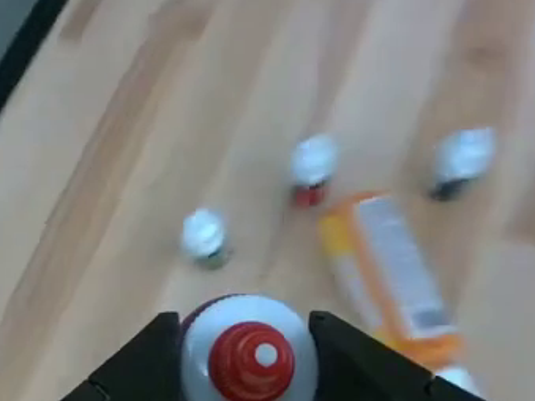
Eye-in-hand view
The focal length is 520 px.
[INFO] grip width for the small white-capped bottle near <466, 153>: 2.2 centimetres
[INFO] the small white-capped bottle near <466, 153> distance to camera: 22.4 centimetres
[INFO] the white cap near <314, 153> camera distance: 23.4 centimetres
